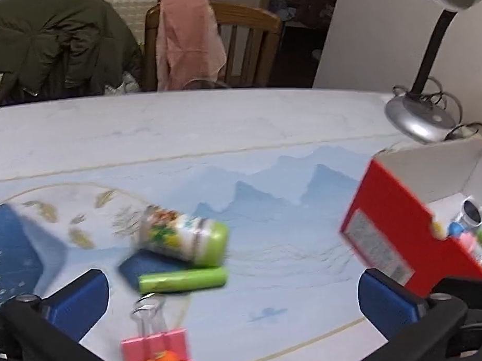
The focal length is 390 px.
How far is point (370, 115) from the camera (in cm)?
72.6
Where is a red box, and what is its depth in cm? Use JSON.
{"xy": [389, 244], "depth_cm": 37.5}
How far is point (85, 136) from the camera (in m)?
0.511
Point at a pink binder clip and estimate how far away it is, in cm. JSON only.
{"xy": [155, 346], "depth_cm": 27.5}
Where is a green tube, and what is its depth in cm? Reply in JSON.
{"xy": [183, 279], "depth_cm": 34.0}
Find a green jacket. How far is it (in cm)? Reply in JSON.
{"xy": [51, 47], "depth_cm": 107.3}
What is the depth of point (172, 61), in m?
1.136
